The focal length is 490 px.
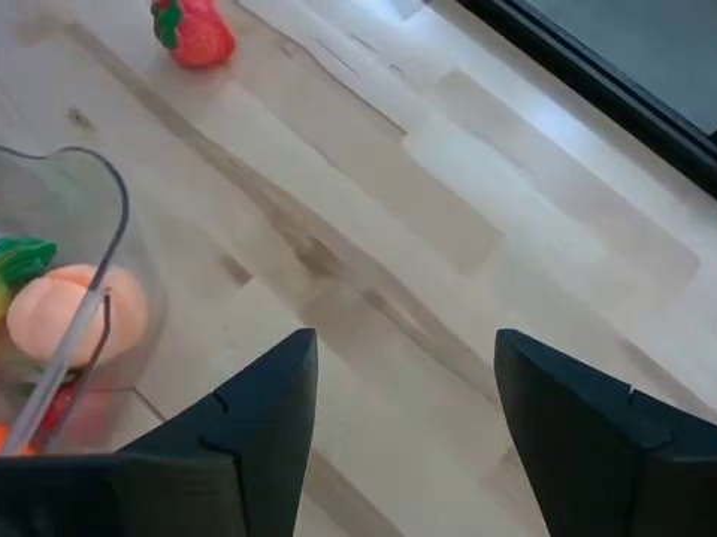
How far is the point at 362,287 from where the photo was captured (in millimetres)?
292

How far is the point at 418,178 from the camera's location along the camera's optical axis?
1.061 feet

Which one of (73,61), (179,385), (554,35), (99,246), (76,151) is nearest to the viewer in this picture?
(179,385)

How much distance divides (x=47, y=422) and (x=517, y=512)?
0.798 feet

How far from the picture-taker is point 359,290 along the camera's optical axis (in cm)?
29.1

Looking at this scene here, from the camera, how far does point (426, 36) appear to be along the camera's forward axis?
369 millimetres

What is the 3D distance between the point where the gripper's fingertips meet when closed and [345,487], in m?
0.173

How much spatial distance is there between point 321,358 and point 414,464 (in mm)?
76

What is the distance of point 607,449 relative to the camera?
0.224 feet

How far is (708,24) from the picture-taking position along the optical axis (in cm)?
172.7

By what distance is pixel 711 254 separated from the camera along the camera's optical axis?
0.328 m

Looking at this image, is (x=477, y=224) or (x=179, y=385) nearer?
(x=179, y=385)

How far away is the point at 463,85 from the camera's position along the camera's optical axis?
0.356 m

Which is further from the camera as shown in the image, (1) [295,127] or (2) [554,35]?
(2) [554,35]

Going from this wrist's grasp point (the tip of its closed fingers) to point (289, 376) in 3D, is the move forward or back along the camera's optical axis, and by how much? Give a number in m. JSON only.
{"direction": "back", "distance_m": 0.029}

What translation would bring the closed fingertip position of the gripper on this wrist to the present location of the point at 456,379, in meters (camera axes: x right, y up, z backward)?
(0.042, -0.046, -0.169)

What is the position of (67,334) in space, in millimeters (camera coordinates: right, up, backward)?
(-128, -29, -217)

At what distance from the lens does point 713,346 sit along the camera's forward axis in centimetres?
30.3

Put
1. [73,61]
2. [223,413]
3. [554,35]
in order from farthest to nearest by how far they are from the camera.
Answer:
[554,35]
[73,61]
[223,413]

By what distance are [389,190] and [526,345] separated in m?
0.231

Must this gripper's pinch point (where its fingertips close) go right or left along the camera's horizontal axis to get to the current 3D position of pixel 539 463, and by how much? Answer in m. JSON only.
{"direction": "right", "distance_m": 0.019}

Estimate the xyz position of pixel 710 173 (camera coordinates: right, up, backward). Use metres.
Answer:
(0.250, 0.067, -0.335)

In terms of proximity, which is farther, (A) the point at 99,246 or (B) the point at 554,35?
(B) the point at 554,35

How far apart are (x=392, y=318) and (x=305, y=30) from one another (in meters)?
0.225

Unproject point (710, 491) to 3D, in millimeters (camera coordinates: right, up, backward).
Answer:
(38, -24, -51)

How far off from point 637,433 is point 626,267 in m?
0.291
